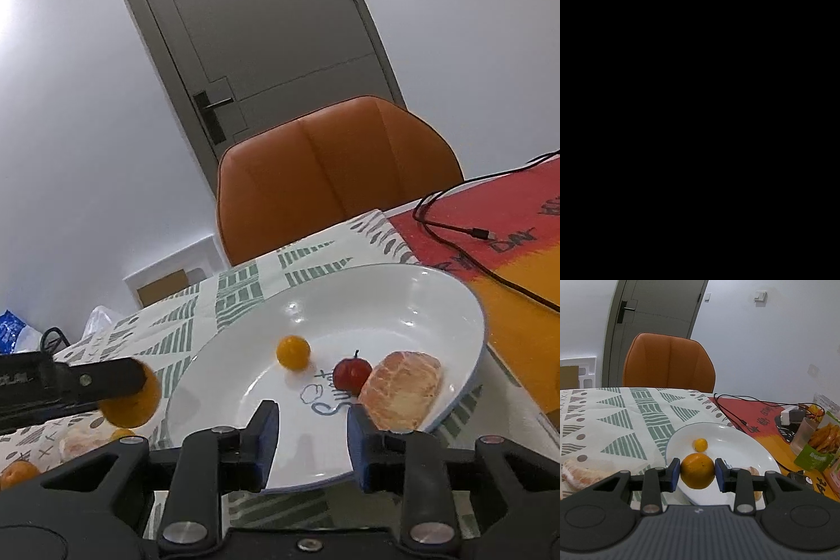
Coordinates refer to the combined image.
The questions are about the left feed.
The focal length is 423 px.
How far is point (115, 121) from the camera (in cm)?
143.1
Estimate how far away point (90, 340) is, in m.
0.549
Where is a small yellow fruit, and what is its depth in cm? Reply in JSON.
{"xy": [293, 353], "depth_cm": 28.2}
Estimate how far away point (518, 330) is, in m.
0.250
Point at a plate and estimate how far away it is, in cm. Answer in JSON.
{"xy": [411, 300], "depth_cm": 27.6}
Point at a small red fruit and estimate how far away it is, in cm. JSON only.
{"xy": [351, 371], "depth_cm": 23.8}
